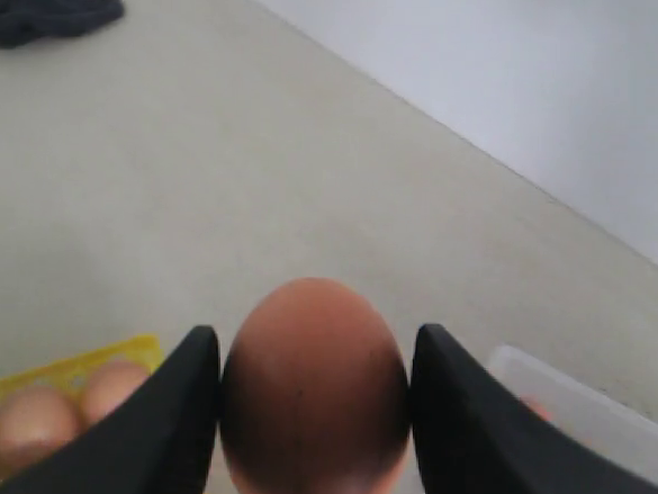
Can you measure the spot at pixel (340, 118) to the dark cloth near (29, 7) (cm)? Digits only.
41.1
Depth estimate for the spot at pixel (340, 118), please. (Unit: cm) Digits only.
62.1
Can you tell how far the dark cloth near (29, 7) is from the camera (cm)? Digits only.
66.7
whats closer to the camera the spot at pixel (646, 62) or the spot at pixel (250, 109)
spot at pixel (646, 62)
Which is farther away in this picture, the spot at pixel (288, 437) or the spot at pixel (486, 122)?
spot at pixel (486, 122)
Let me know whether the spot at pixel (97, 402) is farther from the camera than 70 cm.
Nope.
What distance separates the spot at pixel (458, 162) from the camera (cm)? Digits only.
57.8
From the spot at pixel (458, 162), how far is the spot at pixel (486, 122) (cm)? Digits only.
4.9
